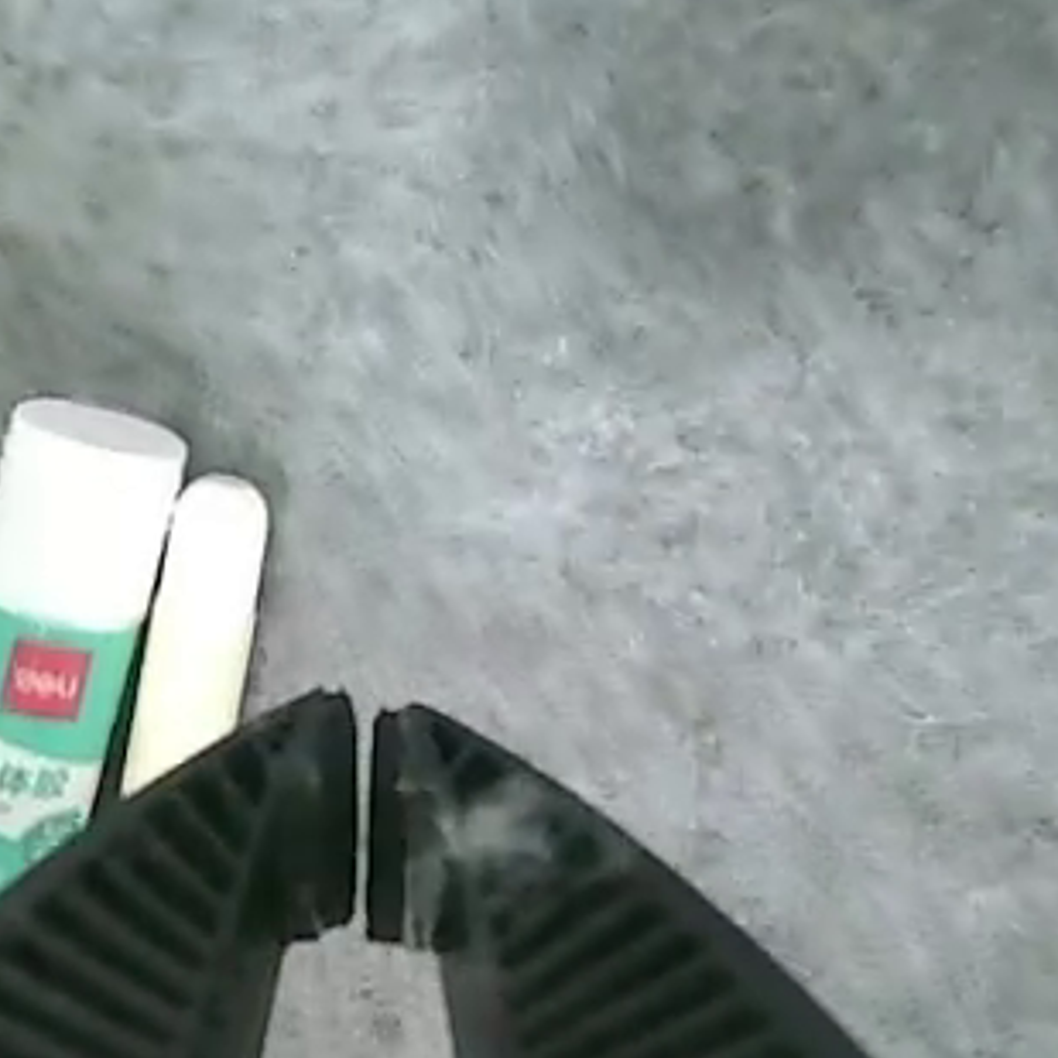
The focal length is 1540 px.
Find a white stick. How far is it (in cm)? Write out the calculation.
Location: (190, 631)
Edge pixels: (148, 629), (252, 648)
Span in the image = sqrt((252 - 148)^2 + (648 - 629)^2) = 106 px
Physical span ≈ 1.2 cm
Distance = focal length * physical span / span in the image = 1540 * 1.2 / 106 = 17.4 cm
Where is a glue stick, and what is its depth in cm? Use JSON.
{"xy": [39, 669], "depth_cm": 17.7}
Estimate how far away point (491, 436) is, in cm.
18.1
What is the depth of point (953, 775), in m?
0.181
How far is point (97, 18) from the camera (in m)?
0.178
